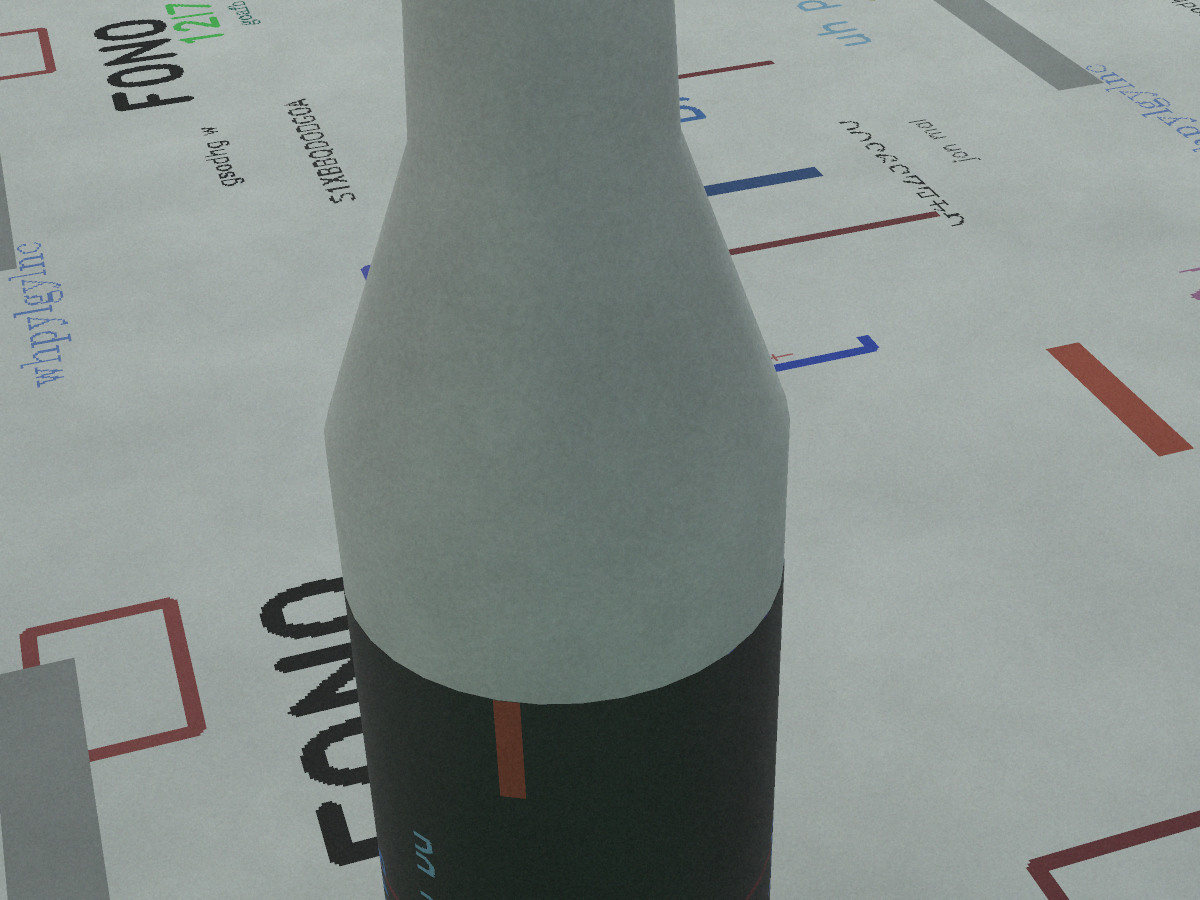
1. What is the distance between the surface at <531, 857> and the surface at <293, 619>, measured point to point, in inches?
7.4 inches
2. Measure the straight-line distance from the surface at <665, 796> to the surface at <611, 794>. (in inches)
0.3 inches
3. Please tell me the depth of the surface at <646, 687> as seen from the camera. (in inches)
8.7 inches
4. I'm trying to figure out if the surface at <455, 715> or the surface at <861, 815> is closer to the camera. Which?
the surface at <455, 715>
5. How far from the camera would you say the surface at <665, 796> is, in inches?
9.2 inches
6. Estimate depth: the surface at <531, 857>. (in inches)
9.3 inches
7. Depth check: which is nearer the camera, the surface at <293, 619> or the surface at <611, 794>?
the surface at <611, 794>
